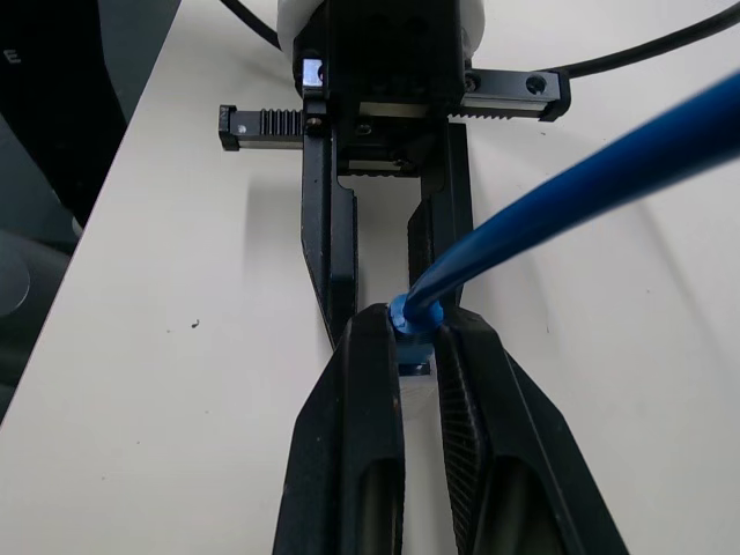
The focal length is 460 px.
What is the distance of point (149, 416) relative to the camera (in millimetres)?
134

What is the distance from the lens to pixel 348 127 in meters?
0.124

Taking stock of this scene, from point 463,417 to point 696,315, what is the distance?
0.480ft

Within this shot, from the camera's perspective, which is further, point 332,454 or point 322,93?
point 322,93

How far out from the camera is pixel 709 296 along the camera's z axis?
172 mm

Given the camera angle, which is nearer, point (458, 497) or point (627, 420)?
point (458, 497)

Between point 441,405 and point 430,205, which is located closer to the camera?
point 441,405

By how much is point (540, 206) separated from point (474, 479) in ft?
0.124

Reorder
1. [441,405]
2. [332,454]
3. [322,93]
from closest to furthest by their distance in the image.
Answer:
[332,454] → [441,405] → [322,93]

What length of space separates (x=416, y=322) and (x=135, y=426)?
9.6 centimetres

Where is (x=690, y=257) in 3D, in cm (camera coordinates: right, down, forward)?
(13.0, -0.8, 18.0)

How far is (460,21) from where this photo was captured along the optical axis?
0.118 m

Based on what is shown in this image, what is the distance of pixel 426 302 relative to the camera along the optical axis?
2.95 inches

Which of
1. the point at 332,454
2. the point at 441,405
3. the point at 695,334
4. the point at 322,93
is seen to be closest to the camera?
the point at 332,454

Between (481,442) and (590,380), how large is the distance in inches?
4.21

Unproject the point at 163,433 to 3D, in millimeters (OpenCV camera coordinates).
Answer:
(-58, 45, 132)

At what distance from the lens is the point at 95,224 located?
16.3cm

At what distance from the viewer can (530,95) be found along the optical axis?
0.129 metres

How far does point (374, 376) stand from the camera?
0.228 feet

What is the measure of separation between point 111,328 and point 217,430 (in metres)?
0.049

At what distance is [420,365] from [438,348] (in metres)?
0.016

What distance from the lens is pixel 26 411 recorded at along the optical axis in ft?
0.435

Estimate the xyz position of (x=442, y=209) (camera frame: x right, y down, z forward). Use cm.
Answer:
(2.1, -1.8, 12.4)
